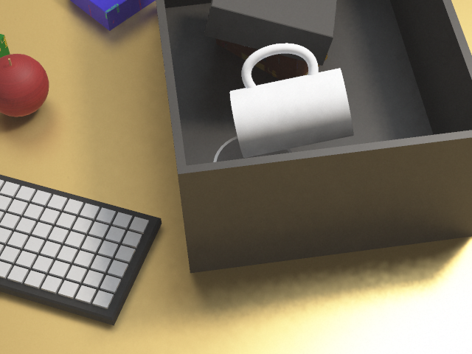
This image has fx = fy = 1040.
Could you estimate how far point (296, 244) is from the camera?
42.0 inches

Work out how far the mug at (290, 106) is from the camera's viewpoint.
40.0 inches

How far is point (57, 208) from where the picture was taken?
44.0 inches

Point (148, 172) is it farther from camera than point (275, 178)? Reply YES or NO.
YES

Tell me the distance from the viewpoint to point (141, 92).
48.6 inches

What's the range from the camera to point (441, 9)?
42.6 inches

